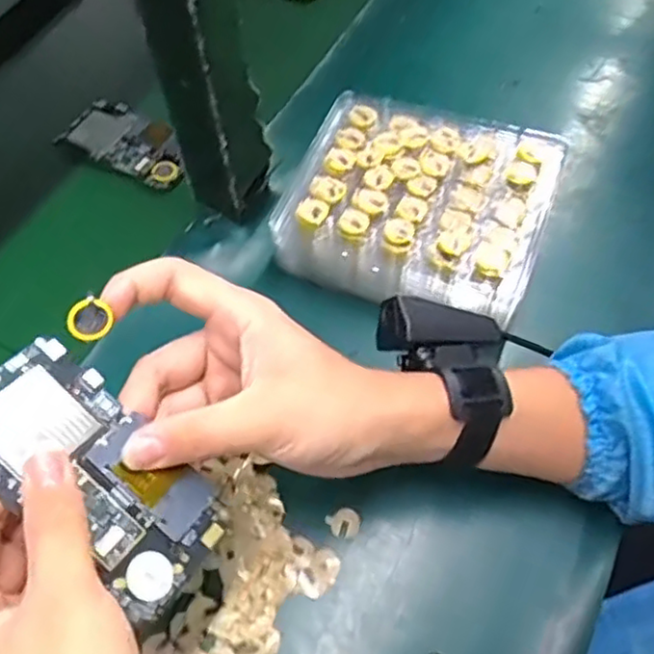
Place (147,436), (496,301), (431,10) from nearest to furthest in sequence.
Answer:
(147,436) → (496,301) → (431,10)

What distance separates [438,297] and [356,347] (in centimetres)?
7.2

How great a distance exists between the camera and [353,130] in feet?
1.619

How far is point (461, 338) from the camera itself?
384mm

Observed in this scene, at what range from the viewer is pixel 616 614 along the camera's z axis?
55.3cm

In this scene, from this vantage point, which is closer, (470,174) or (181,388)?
(181,388)

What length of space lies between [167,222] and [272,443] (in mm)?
297

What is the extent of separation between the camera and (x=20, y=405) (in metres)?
0.290

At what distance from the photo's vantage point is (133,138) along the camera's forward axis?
58.3cm

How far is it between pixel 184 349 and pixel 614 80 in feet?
1.580

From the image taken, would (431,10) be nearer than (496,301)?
No

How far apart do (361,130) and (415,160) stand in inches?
2.06

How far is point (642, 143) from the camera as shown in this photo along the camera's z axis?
568 mm

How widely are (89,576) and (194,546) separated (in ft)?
0.198

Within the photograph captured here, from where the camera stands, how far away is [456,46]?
74.6 cm

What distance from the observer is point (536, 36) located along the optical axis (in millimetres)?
717

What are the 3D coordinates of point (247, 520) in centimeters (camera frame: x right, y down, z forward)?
(-4.8, 11.7, 39.9)

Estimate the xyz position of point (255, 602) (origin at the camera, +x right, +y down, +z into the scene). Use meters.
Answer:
(-0.041, 0.156, 0.374)

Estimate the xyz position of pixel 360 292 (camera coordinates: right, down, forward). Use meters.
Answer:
(0.023, -0.024, 0.467)

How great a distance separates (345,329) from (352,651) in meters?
0.209

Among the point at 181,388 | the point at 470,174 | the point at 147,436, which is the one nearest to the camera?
the point at 147,436

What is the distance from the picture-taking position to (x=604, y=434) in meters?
0.357

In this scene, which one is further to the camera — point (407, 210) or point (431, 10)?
point (431, 10)
